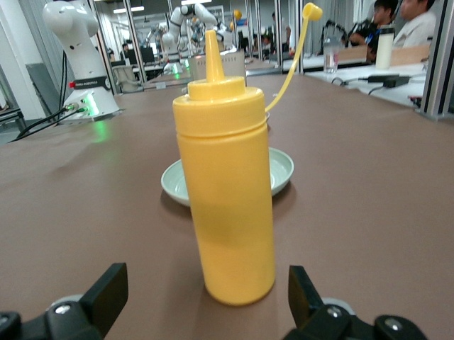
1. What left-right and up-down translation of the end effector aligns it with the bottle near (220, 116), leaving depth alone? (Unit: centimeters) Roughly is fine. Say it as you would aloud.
Right one centimetre and up nine centimetres.
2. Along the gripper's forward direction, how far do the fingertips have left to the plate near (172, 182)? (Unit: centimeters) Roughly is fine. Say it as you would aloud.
Twenty-six centimetres.
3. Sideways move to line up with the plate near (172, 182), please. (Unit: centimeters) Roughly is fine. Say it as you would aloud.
Left seven centimetres.
